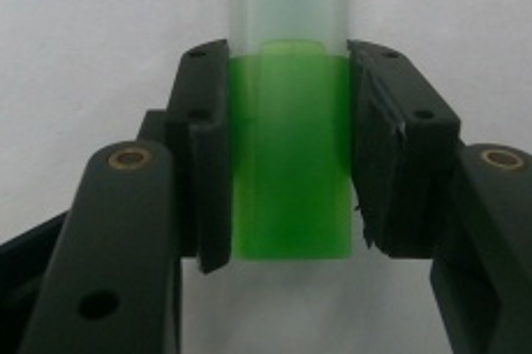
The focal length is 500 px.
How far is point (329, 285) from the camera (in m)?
0.114
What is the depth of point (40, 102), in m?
0.118
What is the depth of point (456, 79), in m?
0.118
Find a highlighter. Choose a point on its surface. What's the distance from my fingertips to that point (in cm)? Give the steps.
Where the fingertips would meet: at (276, 110), depth ≈ 10.8 cm
Highlighter: at (290, 63), depth ≈ 8.9 cm
Forward = object depth − fingertip depth = 8.9 − 10.8 = -1.9 cm
Right of the fingertips ≈ 0.2 cm
Down from the fingertips ≈ -0.8 cm
Straight-line distance = √(forward² + right² + down²) = √((-1.9)² + 0.2² + (-0.8)²) = 2.1 cm
